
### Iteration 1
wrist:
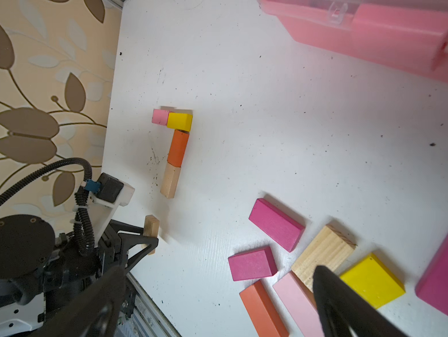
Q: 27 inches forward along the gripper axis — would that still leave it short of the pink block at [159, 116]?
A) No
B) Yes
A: A
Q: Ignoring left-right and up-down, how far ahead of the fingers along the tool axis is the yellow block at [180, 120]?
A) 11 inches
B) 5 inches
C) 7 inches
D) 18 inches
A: A
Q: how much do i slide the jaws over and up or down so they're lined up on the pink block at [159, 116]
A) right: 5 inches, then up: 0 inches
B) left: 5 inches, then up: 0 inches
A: B

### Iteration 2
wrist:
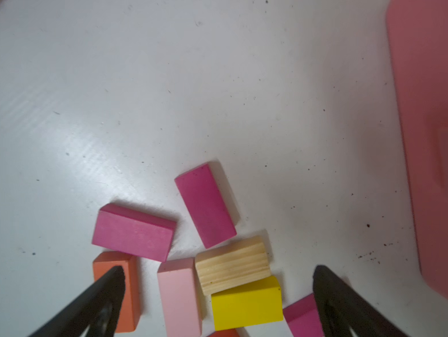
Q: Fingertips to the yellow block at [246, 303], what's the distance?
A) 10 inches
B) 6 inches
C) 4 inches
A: C
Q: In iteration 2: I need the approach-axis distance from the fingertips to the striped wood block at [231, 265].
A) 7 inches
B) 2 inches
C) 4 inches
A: B
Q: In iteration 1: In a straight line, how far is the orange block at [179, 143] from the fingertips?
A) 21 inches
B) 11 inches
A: B
